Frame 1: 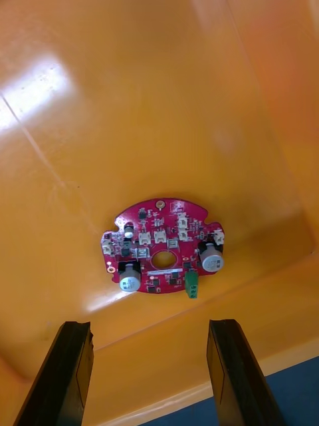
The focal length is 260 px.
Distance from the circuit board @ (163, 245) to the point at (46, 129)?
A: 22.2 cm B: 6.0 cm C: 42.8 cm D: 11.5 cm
D
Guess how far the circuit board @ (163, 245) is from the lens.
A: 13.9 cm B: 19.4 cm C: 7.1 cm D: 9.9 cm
B
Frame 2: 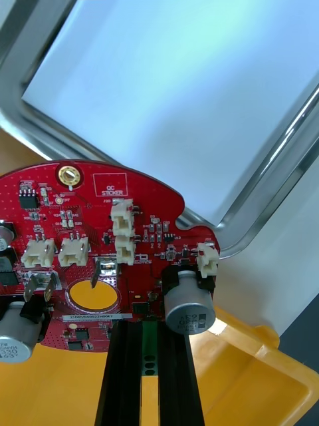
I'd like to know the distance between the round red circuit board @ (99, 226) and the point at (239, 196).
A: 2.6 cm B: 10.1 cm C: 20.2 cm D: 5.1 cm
C
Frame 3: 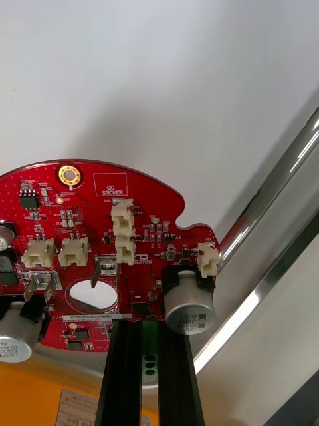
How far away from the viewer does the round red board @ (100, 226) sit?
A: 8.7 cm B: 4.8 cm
A
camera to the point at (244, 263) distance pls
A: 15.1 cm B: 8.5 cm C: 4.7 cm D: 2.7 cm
A
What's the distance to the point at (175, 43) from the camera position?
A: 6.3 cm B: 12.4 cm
B
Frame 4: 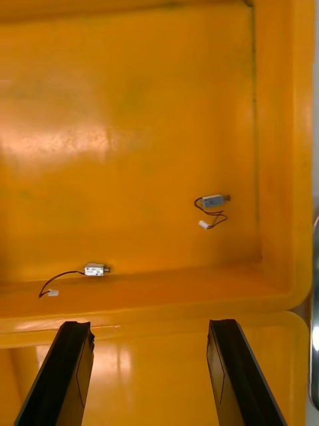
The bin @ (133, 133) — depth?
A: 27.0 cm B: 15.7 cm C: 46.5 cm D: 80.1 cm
A
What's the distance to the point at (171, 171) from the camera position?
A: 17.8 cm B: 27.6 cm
B
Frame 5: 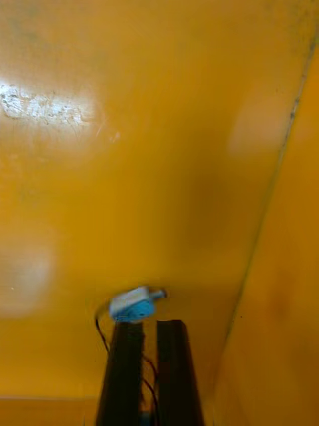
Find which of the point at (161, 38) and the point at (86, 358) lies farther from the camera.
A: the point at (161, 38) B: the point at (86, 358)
B
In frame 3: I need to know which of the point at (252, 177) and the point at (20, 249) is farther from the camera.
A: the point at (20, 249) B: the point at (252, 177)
B
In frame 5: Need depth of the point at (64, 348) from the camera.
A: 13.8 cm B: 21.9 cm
A
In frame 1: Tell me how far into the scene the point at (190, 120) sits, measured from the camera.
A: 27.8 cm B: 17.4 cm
B
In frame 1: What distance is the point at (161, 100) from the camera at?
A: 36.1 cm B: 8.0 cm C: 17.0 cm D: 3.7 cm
C
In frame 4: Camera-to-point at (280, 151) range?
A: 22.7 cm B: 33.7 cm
A
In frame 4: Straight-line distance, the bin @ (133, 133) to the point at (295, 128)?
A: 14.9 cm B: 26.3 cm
A
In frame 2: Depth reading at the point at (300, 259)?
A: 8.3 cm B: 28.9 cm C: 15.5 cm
B
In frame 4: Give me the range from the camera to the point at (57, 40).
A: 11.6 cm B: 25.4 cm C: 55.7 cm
B
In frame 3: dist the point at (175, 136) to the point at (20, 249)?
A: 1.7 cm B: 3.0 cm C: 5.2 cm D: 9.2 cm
D
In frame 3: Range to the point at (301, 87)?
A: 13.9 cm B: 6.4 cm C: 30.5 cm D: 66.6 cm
A
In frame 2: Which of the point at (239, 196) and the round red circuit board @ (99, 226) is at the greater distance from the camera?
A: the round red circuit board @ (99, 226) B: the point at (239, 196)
B
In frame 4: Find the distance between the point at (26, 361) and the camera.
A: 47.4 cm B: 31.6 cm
B
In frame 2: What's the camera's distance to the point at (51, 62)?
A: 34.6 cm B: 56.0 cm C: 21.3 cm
C
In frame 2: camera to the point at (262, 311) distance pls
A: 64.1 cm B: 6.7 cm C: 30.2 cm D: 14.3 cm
C
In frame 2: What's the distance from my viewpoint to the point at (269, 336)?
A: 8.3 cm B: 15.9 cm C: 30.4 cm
C
